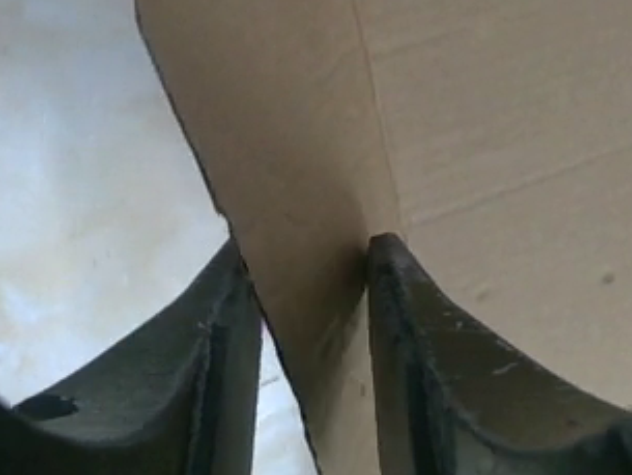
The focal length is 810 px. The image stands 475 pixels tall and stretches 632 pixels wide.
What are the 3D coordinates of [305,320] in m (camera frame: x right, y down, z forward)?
(-0.002, 0.015, 0.153)

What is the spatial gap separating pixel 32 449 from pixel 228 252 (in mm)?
91

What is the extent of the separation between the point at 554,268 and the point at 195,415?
0.429 feet

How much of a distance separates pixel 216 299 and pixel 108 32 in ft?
0.21

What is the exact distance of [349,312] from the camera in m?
0.16

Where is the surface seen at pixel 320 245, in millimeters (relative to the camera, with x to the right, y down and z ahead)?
(1, 1, 156)

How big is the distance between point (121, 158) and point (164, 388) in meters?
0.10

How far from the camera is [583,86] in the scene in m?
0.17

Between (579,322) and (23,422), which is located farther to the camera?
(579,322)

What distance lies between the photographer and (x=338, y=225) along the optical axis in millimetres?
159

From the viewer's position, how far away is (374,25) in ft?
0.50

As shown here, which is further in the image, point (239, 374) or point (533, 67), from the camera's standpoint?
point (533, 67)

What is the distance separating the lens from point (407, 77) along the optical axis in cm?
16.0

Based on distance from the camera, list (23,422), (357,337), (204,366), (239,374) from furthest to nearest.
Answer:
(357,337)
(239,374)
(204,366)
(23,422)

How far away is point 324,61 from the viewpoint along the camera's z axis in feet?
0.49

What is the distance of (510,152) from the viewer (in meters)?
0.17

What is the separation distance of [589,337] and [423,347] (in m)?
0.12

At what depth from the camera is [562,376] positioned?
0.21 metres

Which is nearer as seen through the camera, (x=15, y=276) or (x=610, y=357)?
(x=15, y=276)

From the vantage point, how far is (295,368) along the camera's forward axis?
15.1 centimetres

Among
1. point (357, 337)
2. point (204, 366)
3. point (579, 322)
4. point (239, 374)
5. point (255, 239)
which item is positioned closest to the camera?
point (204, 366)

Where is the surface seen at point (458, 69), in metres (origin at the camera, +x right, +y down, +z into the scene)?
(0.029, -0.034, 0.162)
